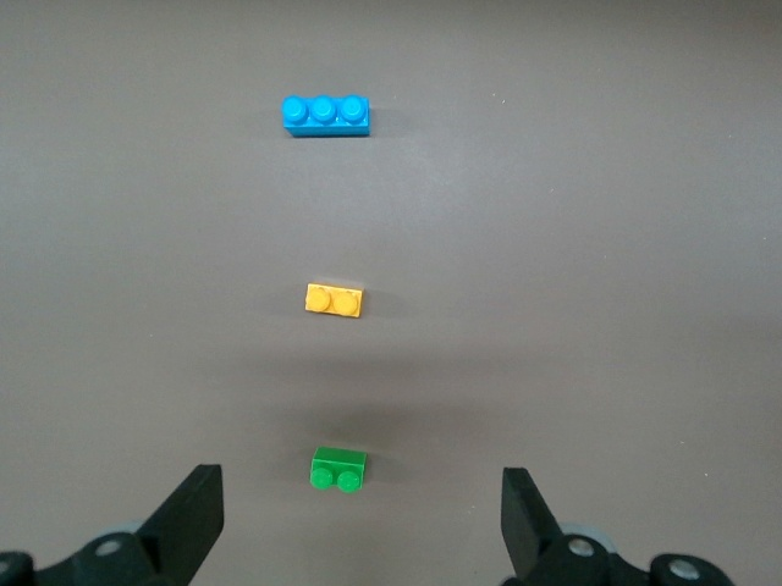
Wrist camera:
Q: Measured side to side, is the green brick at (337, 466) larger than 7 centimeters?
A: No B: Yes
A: A
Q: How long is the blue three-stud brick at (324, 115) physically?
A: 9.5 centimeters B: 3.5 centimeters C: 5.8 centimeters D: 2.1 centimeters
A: A
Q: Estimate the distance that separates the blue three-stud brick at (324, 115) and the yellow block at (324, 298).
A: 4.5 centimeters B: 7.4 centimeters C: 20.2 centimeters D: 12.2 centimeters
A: C
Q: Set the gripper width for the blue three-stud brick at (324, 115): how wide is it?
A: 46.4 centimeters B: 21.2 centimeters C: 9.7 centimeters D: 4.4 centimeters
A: D
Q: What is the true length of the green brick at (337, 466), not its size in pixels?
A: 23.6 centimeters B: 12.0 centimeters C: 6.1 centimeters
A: C
